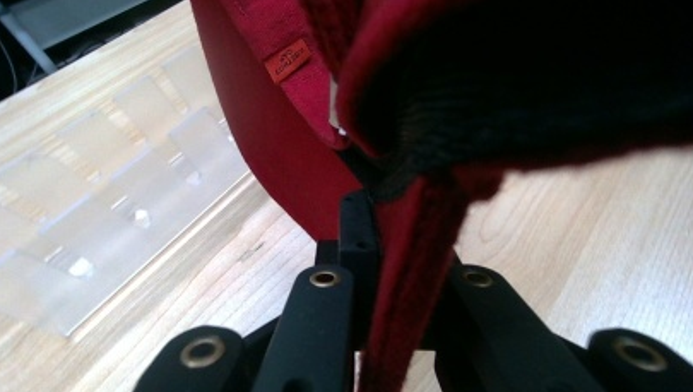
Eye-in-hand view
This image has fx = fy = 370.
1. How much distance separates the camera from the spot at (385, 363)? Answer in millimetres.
72 millimetres from the camera.
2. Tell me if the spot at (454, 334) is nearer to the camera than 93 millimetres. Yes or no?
Yes
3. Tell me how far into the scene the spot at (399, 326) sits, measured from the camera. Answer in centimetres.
That's 6.7 centimetres.
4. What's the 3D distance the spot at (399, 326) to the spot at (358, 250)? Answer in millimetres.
Somewhere around 20 millimetres.
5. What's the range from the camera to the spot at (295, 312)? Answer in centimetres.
Estimated at 6.4 centimetres.
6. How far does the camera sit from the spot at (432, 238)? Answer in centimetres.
It's 5.7 centimetres away.
